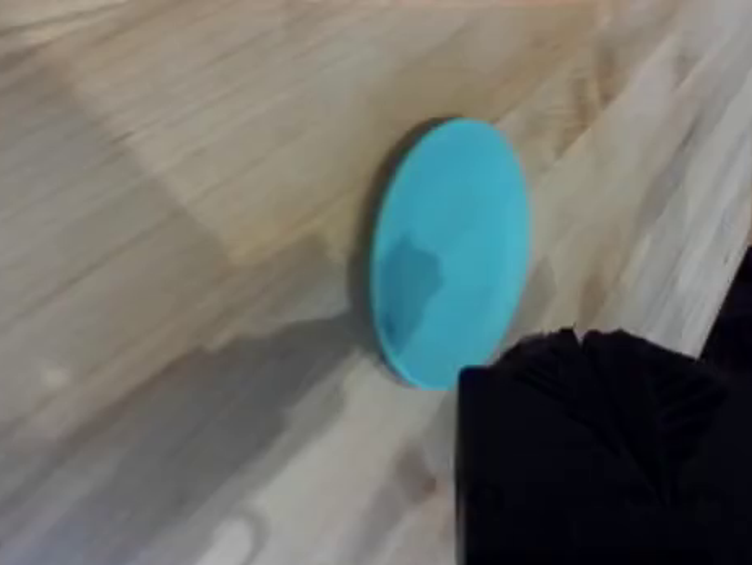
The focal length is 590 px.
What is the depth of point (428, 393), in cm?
26.5
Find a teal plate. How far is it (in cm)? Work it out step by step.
Location: (453, 228)
Opposite edges: (435, 387), (465, 118)
Size in pixels = √((465 − 435)² + (387 − 118)²) = 271 px
Actual size ≈ 11.2 cm
Distance from the camera = focal length × actual size / size in pixels = 590 × 11.2 / 271 = 24.4 cm
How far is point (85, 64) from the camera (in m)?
0.131
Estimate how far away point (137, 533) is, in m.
0.159
